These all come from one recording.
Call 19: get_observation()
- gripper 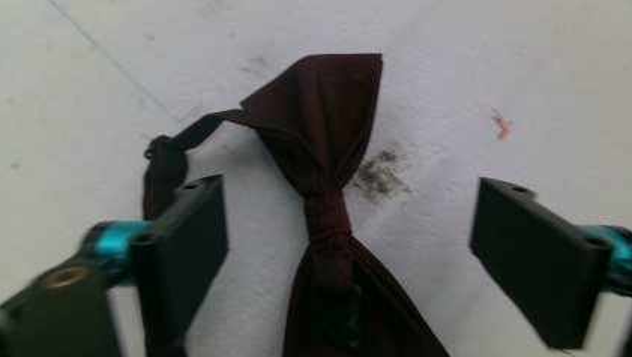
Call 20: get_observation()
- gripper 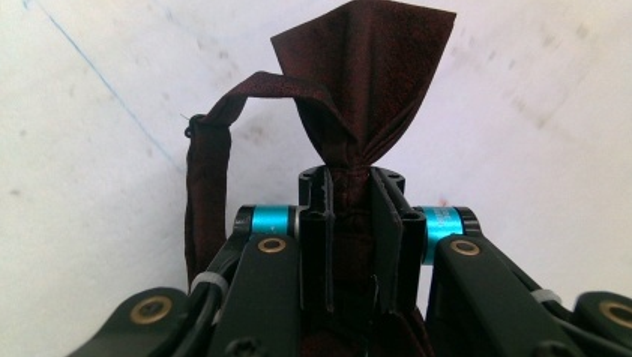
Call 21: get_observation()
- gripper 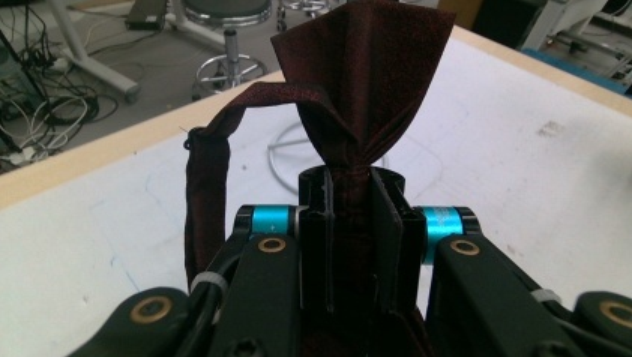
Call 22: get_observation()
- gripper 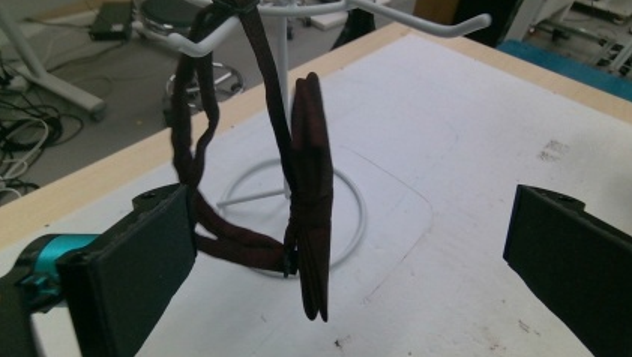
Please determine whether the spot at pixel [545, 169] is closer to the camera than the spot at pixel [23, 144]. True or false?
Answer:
true
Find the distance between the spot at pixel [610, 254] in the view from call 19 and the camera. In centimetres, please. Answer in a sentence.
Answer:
Its depth is about 6.1cm.
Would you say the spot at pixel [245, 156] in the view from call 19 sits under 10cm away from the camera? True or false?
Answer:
false
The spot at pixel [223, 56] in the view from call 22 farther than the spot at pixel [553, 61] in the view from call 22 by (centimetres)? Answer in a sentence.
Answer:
I'd say 30.2cm.
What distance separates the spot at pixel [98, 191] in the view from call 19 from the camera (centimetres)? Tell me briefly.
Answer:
13.5cm, roughly.
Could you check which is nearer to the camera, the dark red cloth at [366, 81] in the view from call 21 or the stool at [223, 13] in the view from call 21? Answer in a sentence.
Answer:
The dark red cloth sits closer.
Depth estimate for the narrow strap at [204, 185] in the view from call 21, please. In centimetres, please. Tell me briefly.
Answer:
Roughly 10.5cm from the viewpoint.
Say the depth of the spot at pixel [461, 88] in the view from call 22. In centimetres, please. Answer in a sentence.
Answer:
I'd say 47.7cm.
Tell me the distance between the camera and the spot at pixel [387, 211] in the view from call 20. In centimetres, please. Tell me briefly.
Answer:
Close to 8.1cm.
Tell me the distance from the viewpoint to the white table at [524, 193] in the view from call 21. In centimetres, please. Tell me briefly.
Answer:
About 36.7cm.
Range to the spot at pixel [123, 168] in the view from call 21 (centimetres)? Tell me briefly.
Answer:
Around 34.3cm.
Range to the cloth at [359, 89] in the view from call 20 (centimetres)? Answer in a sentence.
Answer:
Its depth is about 8.3cm.
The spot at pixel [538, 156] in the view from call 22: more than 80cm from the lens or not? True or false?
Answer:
false
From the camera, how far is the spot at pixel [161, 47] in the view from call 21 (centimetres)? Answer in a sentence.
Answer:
I'd say 182.9cm.
